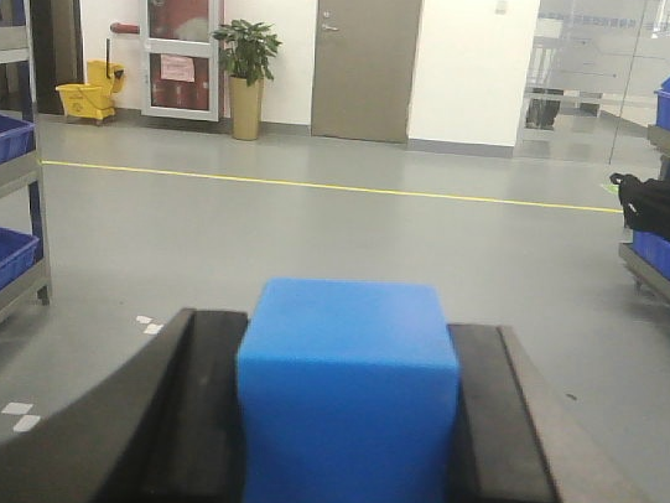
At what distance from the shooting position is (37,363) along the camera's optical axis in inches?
73.92

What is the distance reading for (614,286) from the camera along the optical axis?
2.780 meters

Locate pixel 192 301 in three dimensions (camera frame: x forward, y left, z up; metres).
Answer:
(2.320, 0.536, -0.189)

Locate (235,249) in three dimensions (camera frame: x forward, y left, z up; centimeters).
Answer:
(284.6, 46.0, 0.8)

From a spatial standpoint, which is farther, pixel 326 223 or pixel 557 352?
pixel 326 223

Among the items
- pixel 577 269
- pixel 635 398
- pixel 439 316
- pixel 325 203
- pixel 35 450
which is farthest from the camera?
pixel 325 203

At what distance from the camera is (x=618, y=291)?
273.7cm

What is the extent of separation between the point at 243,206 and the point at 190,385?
3419mm

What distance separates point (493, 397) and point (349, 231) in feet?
10.229

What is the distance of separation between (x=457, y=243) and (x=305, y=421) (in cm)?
311.8

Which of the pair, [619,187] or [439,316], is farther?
[619,187]

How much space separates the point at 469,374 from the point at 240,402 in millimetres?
35

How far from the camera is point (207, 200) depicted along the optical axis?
3.517m

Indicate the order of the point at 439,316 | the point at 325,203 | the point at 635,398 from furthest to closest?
1. the point at 325,203
2. the point at 635,398
3. the point at 439,316

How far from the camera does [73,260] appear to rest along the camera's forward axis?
260.5cm

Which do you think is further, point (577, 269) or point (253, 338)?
point (577, 269)

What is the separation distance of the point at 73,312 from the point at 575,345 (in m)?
1.789

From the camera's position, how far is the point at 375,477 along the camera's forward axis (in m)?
0.095

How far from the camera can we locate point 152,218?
3.152 meters

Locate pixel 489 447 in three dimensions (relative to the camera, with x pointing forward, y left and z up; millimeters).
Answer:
(83, -20, -26)

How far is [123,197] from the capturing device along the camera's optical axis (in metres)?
3.455

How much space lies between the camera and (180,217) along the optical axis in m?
3.204
